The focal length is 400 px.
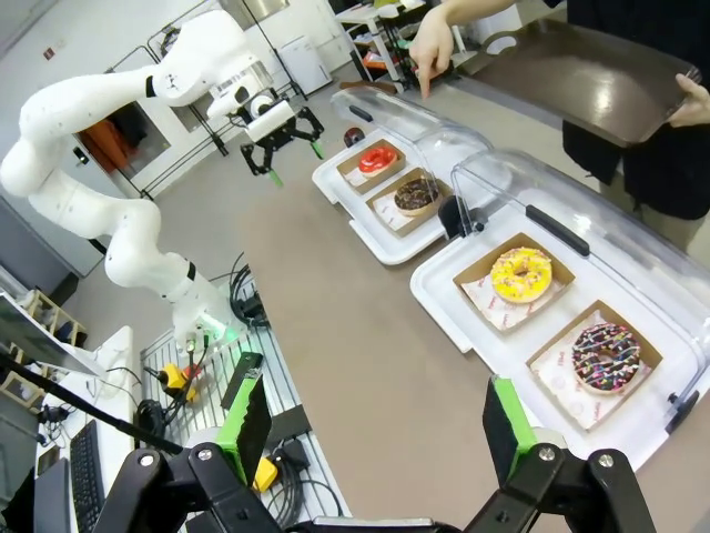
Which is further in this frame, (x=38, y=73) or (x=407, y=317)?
(x=38, y=73)

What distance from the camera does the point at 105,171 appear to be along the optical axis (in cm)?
354.0

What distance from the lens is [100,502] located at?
743mm

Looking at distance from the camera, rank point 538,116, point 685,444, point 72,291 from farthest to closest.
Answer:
point 72,291, point 538,116, point 685,444

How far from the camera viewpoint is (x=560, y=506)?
0.273 feet

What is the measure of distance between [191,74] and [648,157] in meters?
0.78

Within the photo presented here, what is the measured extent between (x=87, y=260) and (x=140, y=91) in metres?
4.15

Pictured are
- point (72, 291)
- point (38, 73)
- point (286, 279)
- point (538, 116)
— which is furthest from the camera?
point (72, 291)

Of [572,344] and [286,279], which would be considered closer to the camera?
[572,344]

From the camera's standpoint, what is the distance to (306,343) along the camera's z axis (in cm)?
70.8

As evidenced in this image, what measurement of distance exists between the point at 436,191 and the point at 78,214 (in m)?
0.77

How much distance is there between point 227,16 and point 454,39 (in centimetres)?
294.3

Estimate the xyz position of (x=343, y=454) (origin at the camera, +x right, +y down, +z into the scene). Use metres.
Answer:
(-0.018, 0.262, 0.547)

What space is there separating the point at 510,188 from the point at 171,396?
88.4 cm

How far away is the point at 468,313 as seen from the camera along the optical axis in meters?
0.60

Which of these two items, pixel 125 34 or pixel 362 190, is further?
pixel 125 34

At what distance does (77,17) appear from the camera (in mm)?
2601

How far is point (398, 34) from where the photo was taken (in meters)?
2.80

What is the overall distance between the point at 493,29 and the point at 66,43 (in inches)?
153.08

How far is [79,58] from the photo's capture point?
283.4cm

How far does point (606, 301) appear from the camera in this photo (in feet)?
1.66

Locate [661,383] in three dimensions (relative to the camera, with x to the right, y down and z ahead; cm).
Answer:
(38.4, 13.8, 39.1)

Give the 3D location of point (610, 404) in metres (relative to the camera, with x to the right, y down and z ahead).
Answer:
(0.318, 0.163, 0.417)
